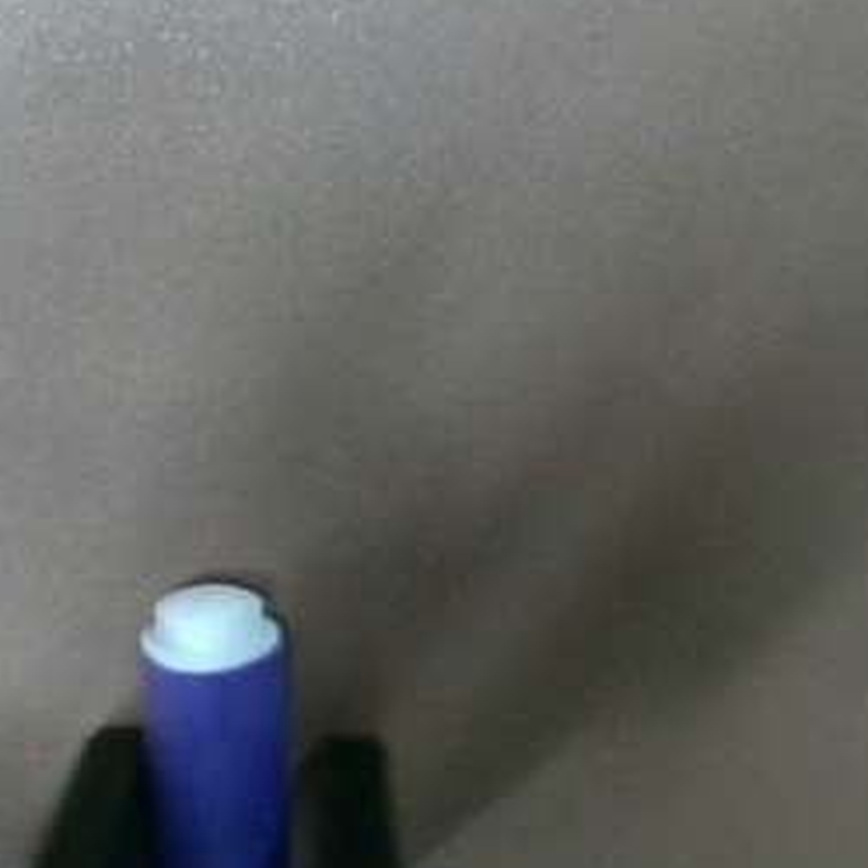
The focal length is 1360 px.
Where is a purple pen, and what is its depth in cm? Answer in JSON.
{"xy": [211, 824], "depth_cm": 14.4}
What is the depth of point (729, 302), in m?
0.151
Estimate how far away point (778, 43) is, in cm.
14.9
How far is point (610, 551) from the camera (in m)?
0.153
